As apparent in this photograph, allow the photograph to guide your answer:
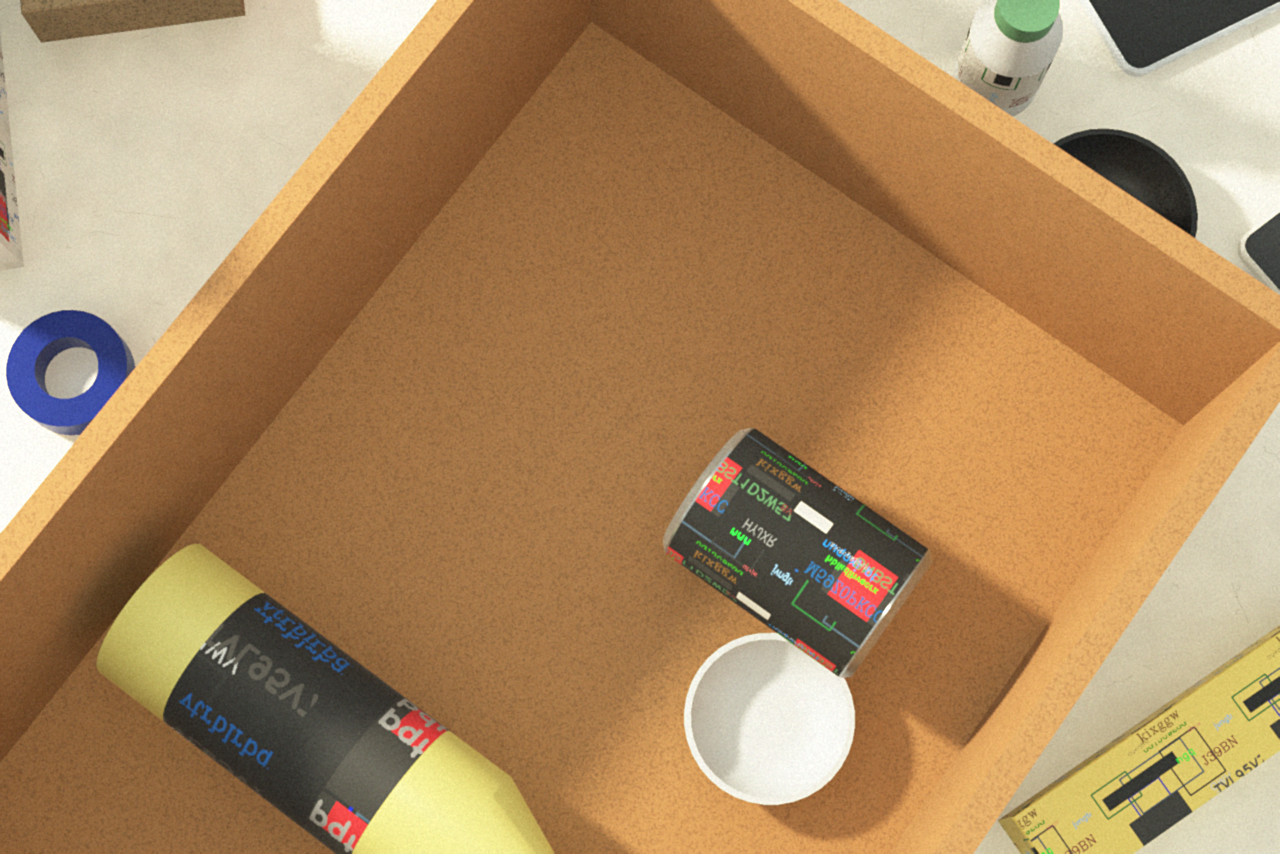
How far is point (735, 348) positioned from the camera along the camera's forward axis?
103.5 centimetres

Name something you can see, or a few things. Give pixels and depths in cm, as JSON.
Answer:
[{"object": "can", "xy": [795, 551], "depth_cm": 92.8}]

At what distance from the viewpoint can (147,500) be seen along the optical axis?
0.934 metres

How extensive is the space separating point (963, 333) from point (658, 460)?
17.0 cm

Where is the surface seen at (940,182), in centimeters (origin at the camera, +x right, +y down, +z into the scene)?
(14.3, -11.6, 96.2)

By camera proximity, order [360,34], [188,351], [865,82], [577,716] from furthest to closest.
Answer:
[360,34], [577,716], [865,82], [188,351]

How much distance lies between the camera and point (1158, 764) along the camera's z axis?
3.121 ft

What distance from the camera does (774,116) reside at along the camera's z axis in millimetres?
1025

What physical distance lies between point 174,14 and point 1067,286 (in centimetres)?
48.4

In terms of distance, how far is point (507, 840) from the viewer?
0.914 m

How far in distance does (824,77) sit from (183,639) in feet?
1.291

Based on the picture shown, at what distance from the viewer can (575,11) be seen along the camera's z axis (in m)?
1.040

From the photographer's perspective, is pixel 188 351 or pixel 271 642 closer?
pixel 188 351

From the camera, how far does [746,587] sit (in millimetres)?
941

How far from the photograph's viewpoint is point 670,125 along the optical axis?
1063mm

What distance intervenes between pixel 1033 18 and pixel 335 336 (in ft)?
1.248

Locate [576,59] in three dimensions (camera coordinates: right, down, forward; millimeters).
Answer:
(-34, -195, 1071)

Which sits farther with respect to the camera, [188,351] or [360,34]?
[360,34]
